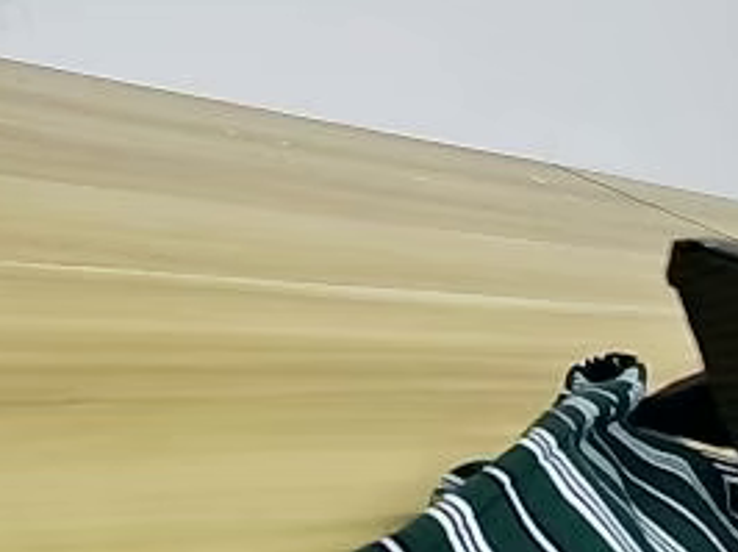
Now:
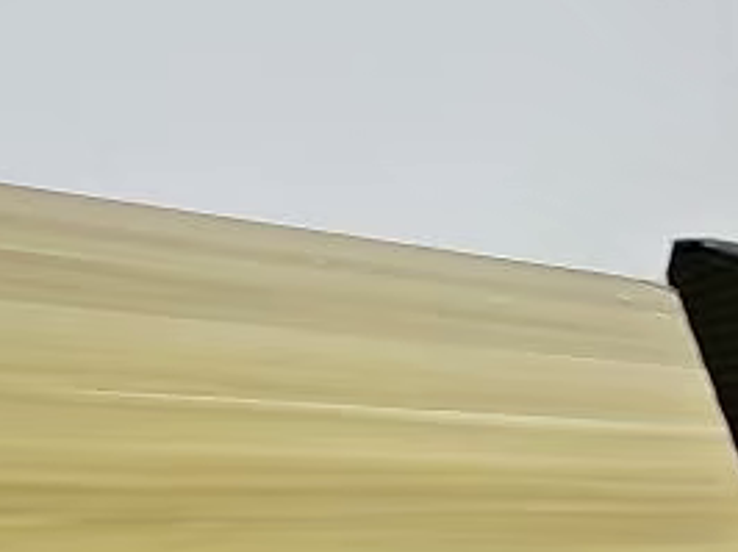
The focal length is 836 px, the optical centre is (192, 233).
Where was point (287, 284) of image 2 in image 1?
[200, 156]
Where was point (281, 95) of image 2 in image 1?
out of view
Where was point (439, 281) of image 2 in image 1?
[357, 158]
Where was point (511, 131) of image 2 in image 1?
[439, 2]
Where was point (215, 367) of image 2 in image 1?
[119, 239]
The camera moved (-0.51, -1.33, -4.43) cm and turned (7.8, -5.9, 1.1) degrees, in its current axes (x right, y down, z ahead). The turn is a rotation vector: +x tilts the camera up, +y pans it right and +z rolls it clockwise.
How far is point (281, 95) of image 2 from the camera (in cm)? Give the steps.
In image 1: out of view, so can't triangulate
Depth by eye ≈ 69.7 cm
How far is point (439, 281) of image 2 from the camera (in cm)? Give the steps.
In image 1: (357, 158)
Lens distortion: small
Corrected for the turn = (357, 158) rotated by (-7.8, 5.9, -1.1) degrees = (448, 268)
Shift in y = 268 − 281 = -13 px
Pixels from centre = 268 − 233 = 35 px
Depth = (focal length × move down − pixels from centre × move ahead) ÷ shift = (836 × (-1.33) − 35 × (-4.43)) ÷ (-13) = (-1111.88 − (-155.05)) ÷ (-13) = -956.83 ÷ (-13) = 73.6 cm
